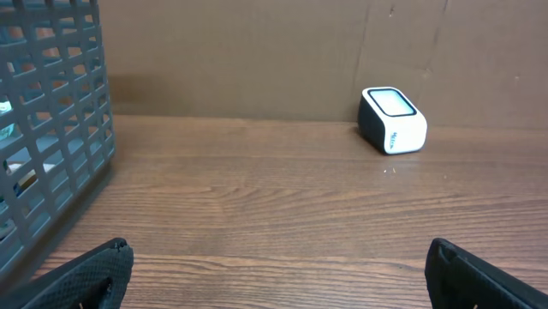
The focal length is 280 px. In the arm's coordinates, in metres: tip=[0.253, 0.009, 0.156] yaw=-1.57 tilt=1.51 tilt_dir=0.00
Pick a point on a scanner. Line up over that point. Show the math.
Scanner: pixel (393, 120)
Going straight down, the gripper lands: below the picture
Error right in the picture ≈ 0.209 m
Error up in the picture ≈ 0.383 m
Picture right, in the arm's axes = (cos(yaw), sin(yaw)) = (cos(-1.57), sin(-1.57)) = (0.001, -1.000)
Picture up, in the arm's axes = (-sin(yaw), cos(yaw)) = (1.000, 0.001)
Move = error right × picture right + error up × picture up = 0.209 × (0.001, -1.000) + 0.383 × (1.000, 0.001) = (0.383, -0.209) m
Target = tip + move = (0.253, 0.009) + (0.383, -0.209) = (0.636, -0.200) m
Distance to move = √(0.383² + (-0.209)²) = 0.436 m
Already lined up (within 0.02 m)? 0.436 ≥ 0.02, so no
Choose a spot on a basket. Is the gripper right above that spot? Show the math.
Basket: pixel (51, 129)
Going straight down, the gripper lands: below the picture
Error right in the picture ≈ -0.221 m
Error up in the picture ≈ 0.185 m
Picture right, in the arm's axes = (cos(yaw), sin(yaw)) = (cos(-1.57), sin(-1.57)) = (0.001, -1.000)
Picture up, in the arm's axes = (-sin(yaw), cos(yaw)) = (1.000, 0.001)
Move = error right × picture right + error up × picture up = -0.221 × (0.001, -1.000) + 0.185 × (1.000, 0.001) = (0.185, 0.221) m
Target = tip + move = (0.253, 0.009) + (0.185, 0.221) = (0.438, 0.230) m
Distance to move = √(0.185² + 0.221²) = 0.288 m
Lined up (within 0.02 m)? 0.288 ≥ 0.02, so no
